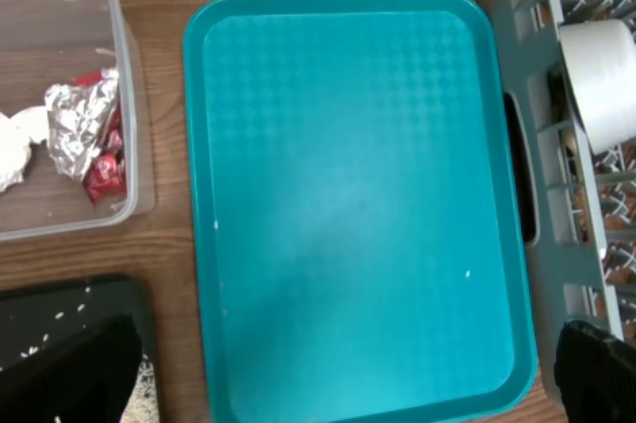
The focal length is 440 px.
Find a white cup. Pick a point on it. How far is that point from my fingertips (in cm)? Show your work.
Where the fingertips would meet: at (344, 336), depth: about 9.5 cm
White cup: at (598, 49), depth: about 33.9 cm
Forward = object depth - fingertip depth = 33.9 - 9.5 = 24.4 cm
Right of the fingertips: about 19.5 cm
Down from the fingertips: about -13.6 cm
Distance = sqrt(forward^2 + right^2 + down^2) = sqrt(24.4^2 + 19.5^2 + (-13.6)^2) = 34.1 cm
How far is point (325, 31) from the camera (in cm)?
43.0
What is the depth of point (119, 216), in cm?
29.3
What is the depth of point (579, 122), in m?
0.353
